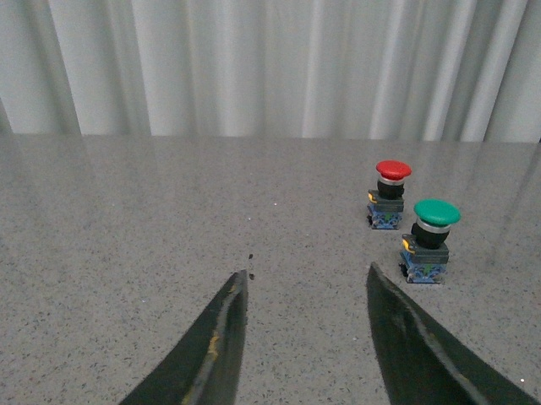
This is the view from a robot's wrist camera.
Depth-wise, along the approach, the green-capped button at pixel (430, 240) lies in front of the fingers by 6 inches.
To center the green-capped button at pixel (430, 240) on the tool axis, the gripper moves 5 inches to the right and 4 inches down.
